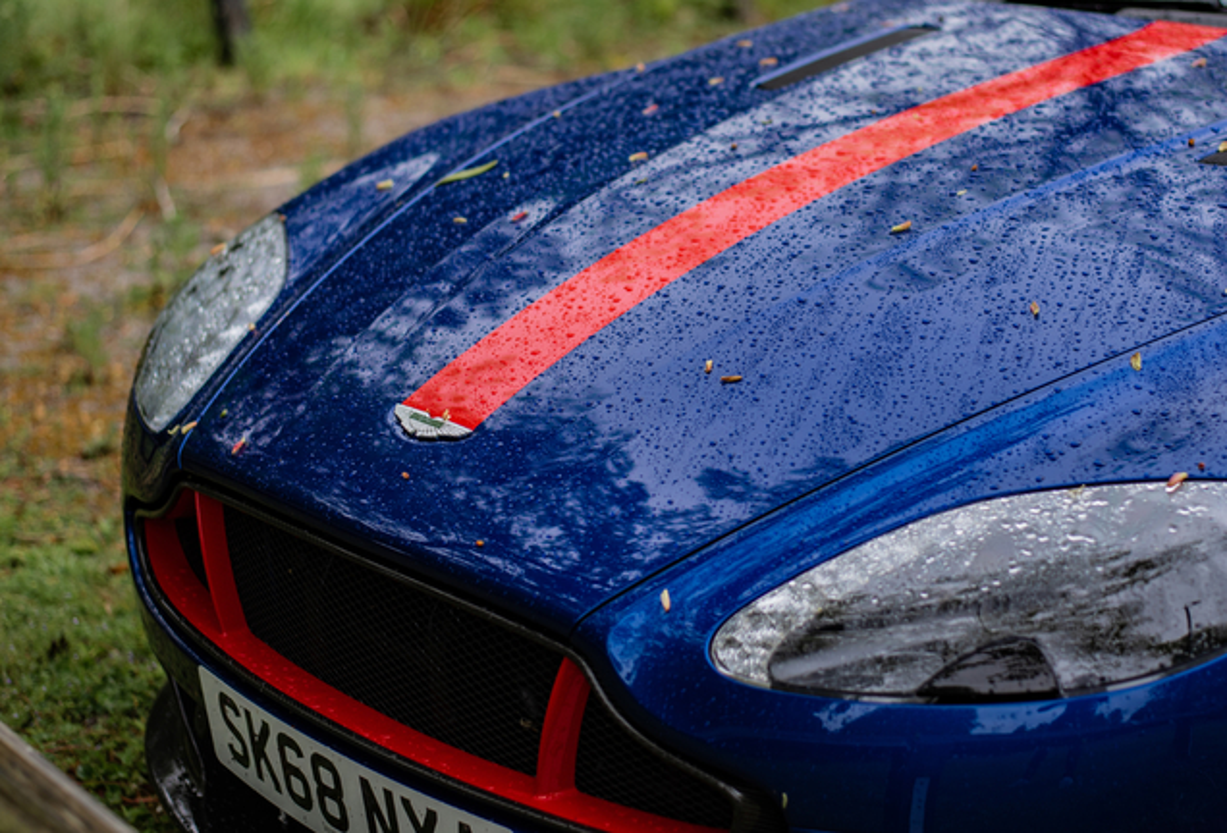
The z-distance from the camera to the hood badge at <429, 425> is 2.18 m.
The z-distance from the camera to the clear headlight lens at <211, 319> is 2.62 m.
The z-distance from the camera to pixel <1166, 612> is 1.90 m.
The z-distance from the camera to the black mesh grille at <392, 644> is 2.12 m.
